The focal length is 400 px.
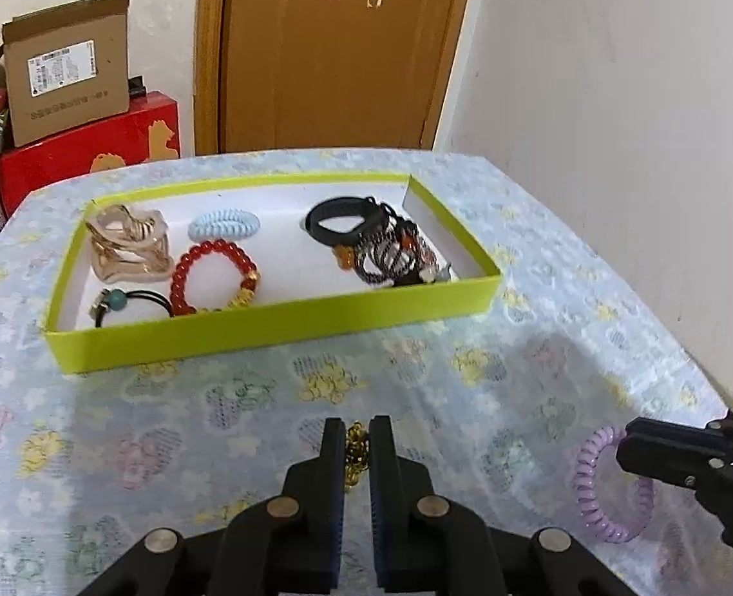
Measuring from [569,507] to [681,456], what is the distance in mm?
71

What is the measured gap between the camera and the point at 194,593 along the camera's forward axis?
0.058 m

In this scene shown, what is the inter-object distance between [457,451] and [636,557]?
126 mm

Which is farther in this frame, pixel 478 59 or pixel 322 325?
pixel 478 59

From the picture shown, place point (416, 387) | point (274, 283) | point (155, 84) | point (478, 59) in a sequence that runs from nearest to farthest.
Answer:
point (416, 387)
point (274, 283)
point (155, 84)
point (478, 59)

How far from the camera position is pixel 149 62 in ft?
2.255

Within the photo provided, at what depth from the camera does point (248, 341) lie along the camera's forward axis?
20.7cm

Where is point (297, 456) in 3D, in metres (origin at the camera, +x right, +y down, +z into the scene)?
(-0.031, 0.072, 0.170)

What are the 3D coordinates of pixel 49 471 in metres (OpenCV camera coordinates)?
(-0.152, 0.080, 0.131)

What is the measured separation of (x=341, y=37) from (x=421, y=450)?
1.099 m

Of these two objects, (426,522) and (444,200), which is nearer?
(426,522)

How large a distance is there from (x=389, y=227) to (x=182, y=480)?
0.770ft

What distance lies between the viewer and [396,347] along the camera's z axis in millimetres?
232

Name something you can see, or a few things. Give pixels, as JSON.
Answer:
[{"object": "gold chain", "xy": [356, 453]}]

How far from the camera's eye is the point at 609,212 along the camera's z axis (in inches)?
42.83

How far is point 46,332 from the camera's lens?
0.504ft

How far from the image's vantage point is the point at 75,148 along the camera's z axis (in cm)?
55.7

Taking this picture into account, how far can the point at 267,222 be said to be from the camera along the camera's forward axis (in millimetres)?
308
